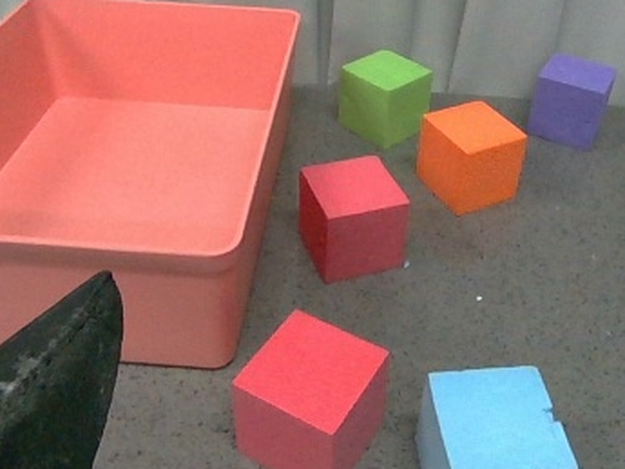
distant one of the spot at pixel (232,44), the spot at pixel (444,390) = the spot at pixel (232,44)
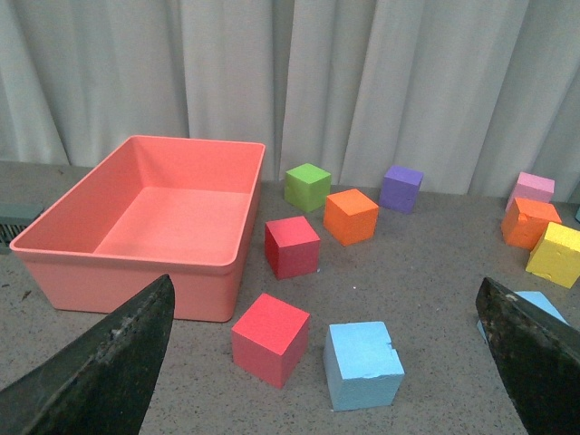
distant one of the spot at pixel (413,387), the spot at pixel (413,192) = the spot at pixel (413,192)
